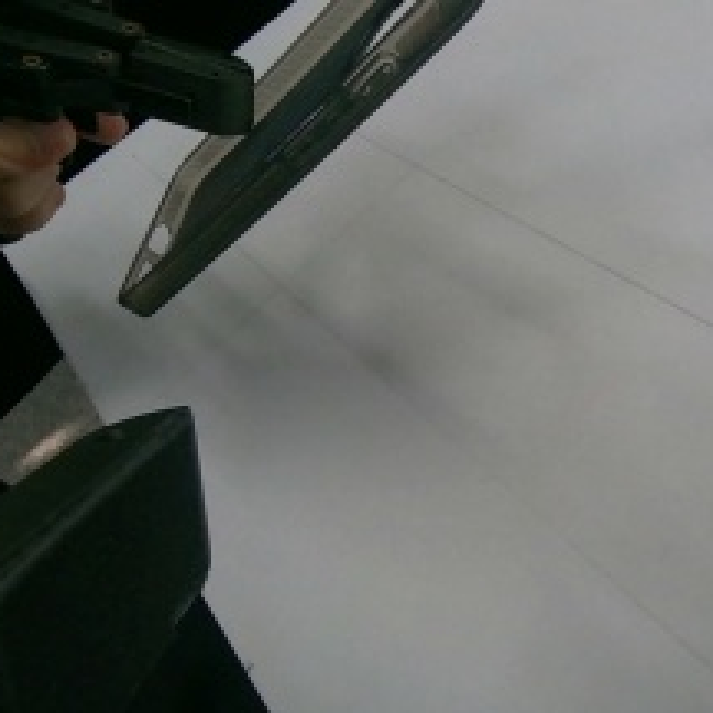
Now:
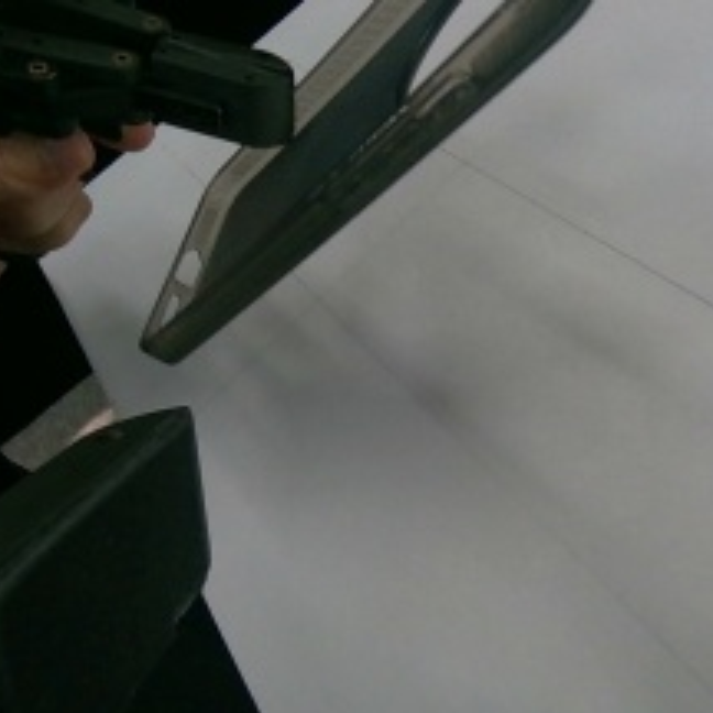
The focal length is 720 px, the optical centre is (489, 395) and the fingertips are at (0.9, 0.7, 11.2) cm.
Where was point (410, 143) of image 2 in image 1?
[350, 111]
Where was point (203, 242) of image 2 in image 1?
[171, 219]
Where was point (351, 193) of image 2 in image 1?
[303, 152]
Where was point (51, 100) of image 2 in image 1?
[42, 88]
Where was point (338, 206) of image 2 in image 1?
[292, 165]
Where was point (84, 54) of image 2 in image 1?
[71, 51]
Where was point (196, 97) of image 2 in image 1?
[168, 89]
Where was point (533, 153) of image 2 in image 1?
[470, 155]
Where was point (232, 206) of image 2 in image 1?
[198, 188]
